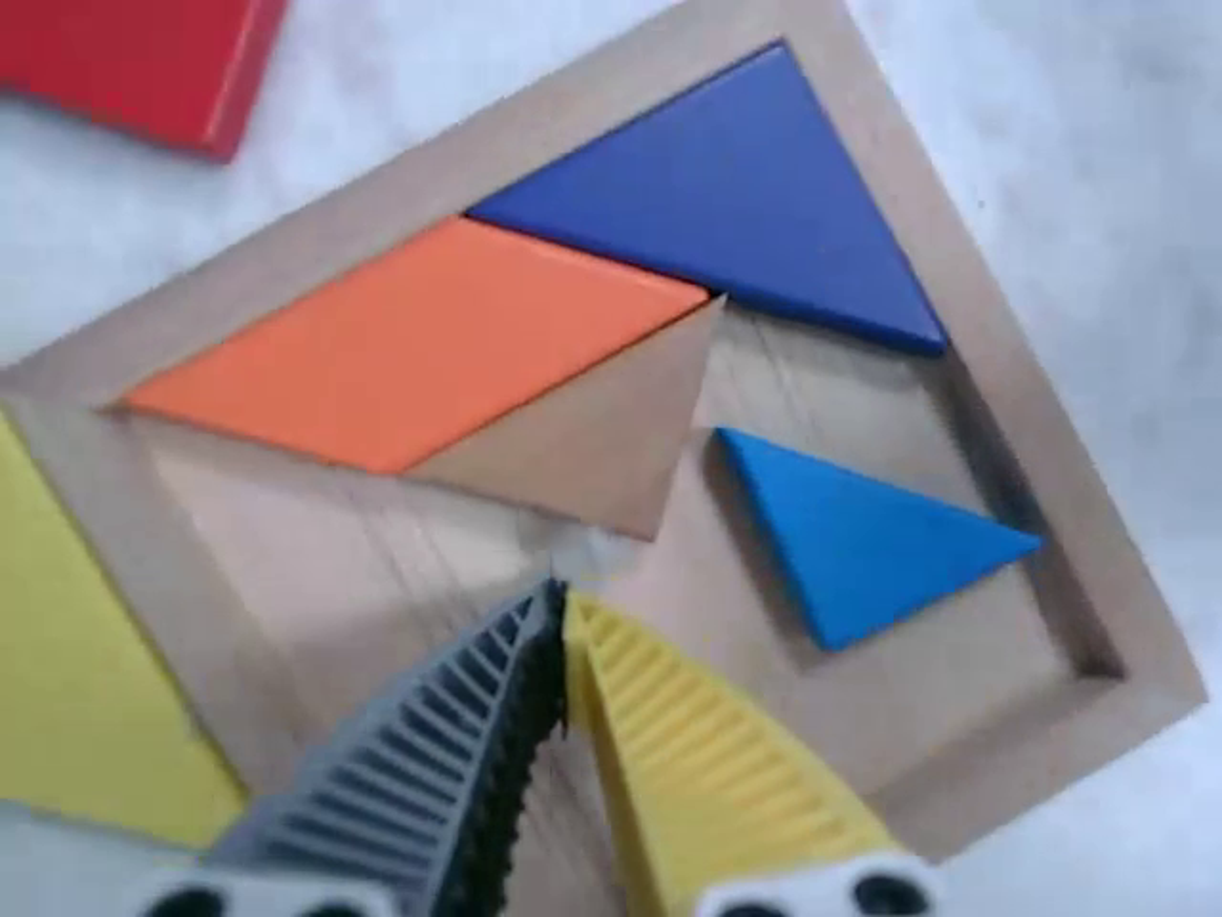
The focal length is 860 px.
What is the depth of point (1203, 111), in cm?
13.2
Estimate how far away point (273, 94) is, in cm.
12.1
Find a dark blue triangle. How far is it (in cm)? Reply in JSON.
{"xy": [734, 180], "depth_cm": 11.7}
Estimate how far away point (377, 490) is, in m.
0.123
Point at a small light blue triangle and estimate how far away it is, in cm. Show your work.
Pixel: (860, 537)
Edge pixels: (821, 646), (879, 481)
Span in the image = sqrt((879 - 821)**2 + (646 - 481)**2) = 175 px
True span ~ 2.4 cm
Distance from the camera = focal length * true span / span in the image = 860 * 2.4 / 175 = 11.8 cm
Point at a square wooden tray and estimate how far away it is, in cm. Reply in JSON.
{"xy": [382, 213], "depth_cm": 11.5}
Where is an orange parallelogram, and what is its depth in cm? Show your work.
Pixel: (409, 342)
Edge pixels: (370, 264), (463, 437)
Span in the image = sqrt((463 - 370)**2 + (437 - 264)**2) = 196 px
True span ~ 2.6 cm
Distance from the camera = focal length * true span / span in the image = 860 * 2.6 / 196 = 11.4 cm
